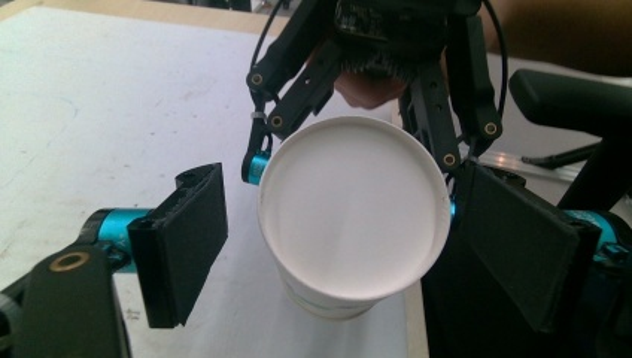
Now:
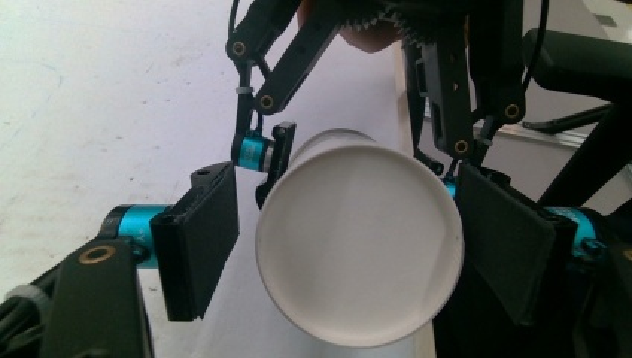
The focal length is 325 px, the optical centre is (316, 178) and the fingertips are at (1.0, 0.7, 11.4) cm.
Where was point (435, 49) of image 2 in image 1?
[419, 82]
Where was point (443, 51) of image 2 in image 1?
[425, 81]
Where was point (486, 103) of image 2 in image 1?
[469, 127]
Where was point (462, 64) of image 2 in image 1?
[442, 92]
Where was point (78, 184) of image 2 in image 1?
[84, 209]
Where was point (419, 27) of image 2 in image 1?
[404, 64]
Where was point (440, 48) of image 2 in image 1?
[423, 80]
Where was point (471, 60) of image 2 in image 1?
[451, 93]
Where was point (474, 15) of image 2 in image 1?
[452, 57]
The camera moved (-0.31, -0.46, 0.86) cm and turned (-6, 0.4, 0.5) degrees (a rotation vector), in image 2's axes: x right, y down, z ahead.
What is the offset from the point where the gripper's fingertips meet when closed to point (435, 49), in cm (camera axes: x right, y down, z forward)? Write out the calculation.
Match in image 1: (419, 82)
Lens distortion: small
Corrected for the turn = (419, 82) rotated by (6, -0.4, -0.5) degrees = (419, 43)
Disparity in x = 419 − 435 = -16 px
Pixels from centre = 419 − 316 = 103 px
Depth = (focal length × move right − pixels from centre × move ahead) / disparity = (325 × (-0.31) − 103 × 0.86) / (-16) = (-100.75 − 88.58) / (-16) = -189.33 / (-16) = 11.8 cm
Right of the camera = (x − centre x) × depth / focal length = (435 − 316) × 11.8 / 325 = 4.3 cm
Down from the camera = (y − centre y) × depth / focal length = (49 − 178) × 11.8 / 325 = -4.7 cm
Offset = (right, down, depth) − fingertips = (4.3, -4.7, 11.8) − (1.0, 0.7, 11.4) = (3.3, -5.4, 0.4) cm
Between the fingers? no
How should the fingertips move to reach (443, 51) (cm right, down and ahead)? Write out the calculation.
Match in image 1: (425, 81)
Lens distortion: small
Corrected for the turn = (425, 81) rotated by (6, -0.4, -0.5) degrees = (426, 42)
Disparity in x = 426 − 443 = -17 px
Pixels from centre = 426 − 316 = 110 px
Depth = (focal length × move right − pixels from centre × move ahead) / disparity = (325 × (-0.31) − 110 × 0.86) / (-17) = (-100.75 − 94.6) / (-17) = -195.35 / (-17) = 11.5 cm
Right of the camera = (x − centre x) × depth / focal length = (443 − 316) × 11.5 / 325 = 4.5 cm
Down from the camera = (y − centre y) × depth / focal length = (51 − 178) × 11.5 / 325 = -4.5 cm
Offset = (right, down, depth) − fingertips = (4.5, -4.5, 11.5) − (1.0, 0.7, 11.4) = (3.5, -5.2, 0.1) cm
Between the fingers? no
